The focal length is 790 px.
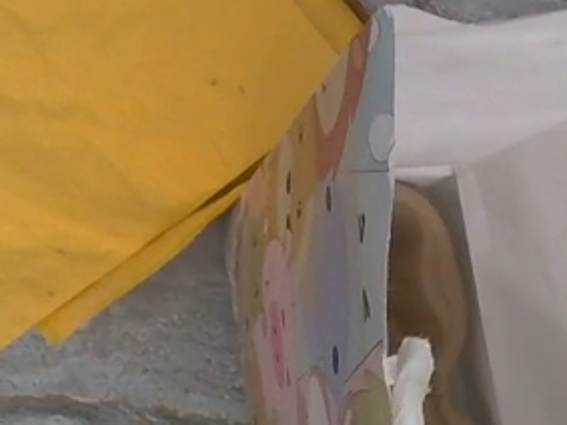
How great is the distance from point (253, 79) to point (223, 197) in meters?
0.06

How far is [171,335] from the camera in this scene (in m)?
0.40

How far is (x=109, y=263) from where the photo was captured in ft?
1.09

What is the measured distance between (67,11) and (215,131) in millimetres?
82

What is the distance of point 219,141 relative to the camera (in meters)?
0.36

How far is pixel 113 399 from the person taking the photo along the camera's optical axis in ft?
1.28

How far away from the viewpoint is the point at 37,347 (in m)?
0.39

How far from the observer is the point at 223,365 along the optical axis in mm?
400

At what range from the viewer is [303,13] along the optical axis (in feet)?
1.24

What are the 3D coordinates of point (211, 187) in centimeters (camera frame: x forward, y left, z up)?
(35.3, 3.1, 1.1)

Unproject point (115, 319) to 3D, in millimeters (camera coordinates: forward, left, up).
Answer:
(395, 80, -51)

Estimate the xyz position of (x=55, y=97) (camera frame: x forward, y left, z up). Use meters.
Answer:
(0.348, 0.096, 0.049)

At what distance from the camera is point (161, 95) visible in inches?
14.03

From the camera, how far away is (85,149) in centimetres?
34.6
